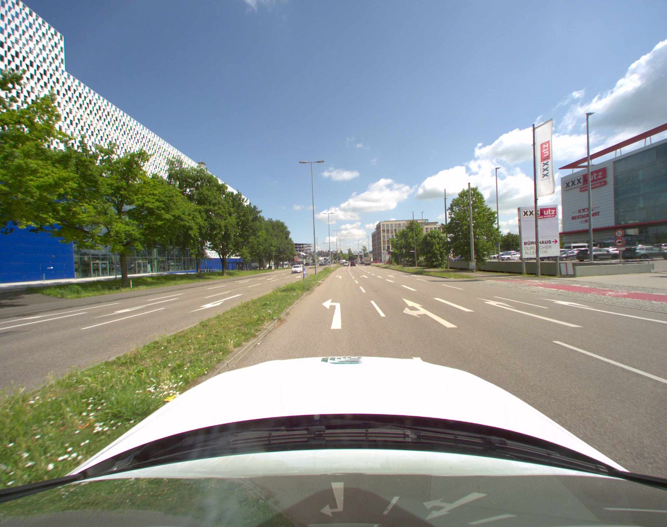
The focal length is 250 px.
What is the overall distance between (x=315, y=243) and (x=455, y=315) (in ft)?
66.1

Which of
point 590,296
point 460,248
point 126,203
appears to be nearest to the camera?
point 590,296

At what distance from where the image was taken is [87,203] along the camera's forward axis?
18900 mm

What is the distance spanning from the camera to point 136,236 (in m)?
20.3

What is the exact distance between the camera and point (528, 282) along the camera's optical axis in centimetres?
1596

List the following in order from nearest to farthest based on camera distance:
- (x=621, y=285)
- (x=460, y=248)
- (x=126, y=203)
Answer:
1. (x=621, y=285)
2. (x=126, y=203)
3. (x=460, y=248)

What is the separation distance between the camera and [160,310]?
31.0 ft

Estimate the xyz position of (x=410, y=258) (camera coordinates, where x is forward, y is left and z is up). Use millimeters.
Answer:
(58292, -16850, 878)

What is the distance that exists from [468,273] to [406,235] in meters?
31.6

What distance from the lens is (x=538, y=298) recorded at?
35.4ft

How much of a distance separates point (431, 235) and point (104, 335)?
141ft

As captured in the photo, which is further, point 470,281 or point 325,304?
point 470,281

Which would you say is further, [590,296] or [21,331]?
[590,296]

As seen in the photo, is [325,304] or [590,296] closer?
[325,304]

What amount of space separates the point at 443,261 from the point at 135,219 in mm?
41844

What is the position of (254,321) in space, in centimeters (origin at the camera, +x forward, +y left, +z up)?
(603, 203, -142)

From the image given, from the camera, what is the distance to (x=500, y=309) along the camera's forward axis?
815cm

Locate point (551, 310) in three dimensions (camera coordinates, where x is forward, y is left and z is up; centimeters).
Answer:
(801, -686, -153)

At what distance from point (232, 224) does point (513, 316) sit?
33.2 m

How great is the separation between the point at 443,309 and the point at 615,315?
4.55m

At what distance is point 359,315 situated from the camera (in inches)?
291

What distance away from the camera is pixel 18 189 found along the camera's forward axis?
1108cm

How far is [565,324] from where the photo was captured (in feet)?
20.2
